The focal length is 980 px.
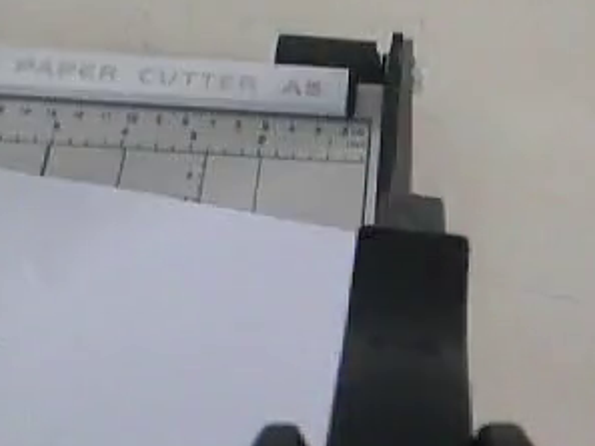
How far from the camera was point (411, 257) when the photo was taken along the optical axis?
5.16 inches

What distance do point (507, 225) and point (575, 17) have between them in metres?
0.118

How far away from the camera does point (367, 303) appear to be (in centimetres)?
12.4

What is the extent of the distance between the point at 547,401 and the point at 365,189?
0.336 feet

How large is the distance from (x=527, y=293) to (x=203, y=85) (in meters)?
0.147

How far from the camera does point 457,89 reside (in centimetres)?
42.8

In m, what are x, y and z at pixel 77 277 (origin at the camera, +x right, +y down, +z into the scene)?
(-0.075, 0.019, 0.346)

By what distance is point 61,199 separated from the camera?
0.362 meters

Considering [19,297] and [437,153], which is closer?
[19,297]

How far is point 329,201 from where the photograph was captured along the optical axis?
35.7 cm

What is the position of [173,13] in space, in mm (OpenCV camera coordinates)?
(-56, -95, 455)

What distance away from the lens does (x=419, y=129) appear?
0.418 meters

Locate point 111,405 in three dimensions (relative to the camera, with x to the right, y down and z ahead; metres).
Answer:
(-0.059, 0.058, 0.322)

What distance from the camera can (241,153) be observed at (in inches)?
14.58

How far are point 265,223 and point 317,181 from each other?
2.6 centimetres

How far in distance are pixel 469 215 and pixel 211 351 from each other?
127mm

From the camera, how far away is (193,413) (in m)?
0.319

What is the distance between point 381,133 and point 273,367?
102mm

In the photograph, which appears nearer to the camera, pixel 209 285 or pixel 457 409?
pixel 457 409

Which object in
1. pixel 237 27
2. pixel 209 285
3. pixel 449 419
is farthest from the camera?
pixel 237 27

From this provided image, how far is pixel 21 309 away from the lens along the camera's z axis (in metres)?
0.341

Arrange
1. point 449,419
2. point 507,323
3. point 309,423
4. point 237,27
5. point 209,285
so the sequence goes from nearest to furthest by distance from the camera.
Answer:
point 449,419, point 309,423, point 209,285, point 507,323, point 237,27

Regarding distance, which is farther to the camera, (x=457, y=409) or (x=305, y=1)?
(x=305, y=1)
